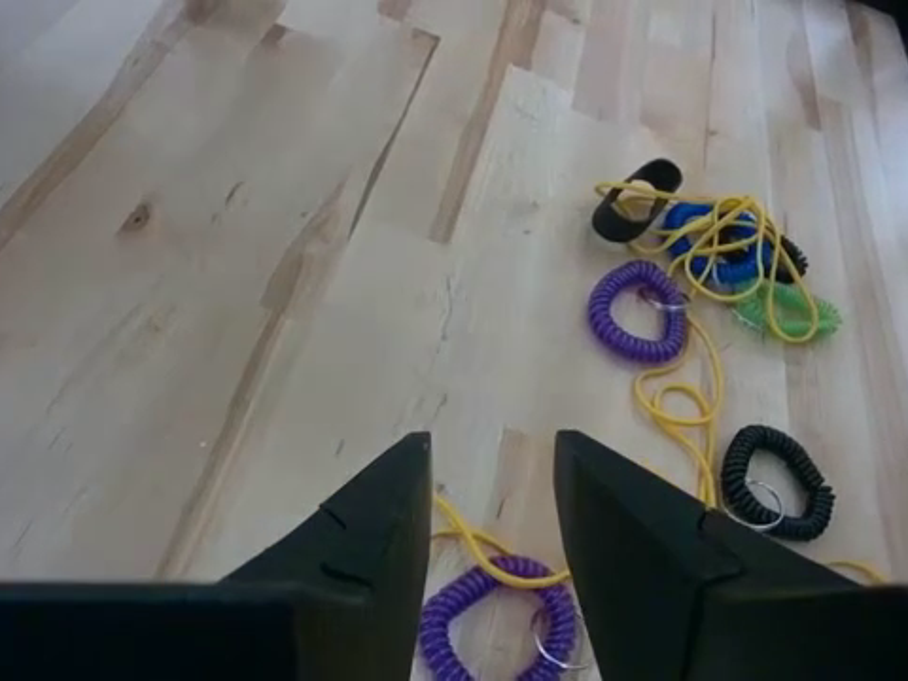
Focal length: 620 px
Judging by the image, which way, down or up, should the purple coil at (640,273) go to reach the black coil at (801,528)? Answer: down
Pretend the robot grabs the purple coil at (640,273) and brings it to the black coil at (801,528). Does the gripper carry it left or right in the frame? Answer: right
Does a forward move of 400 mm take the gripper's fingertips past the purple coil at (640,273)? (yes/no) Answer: yes
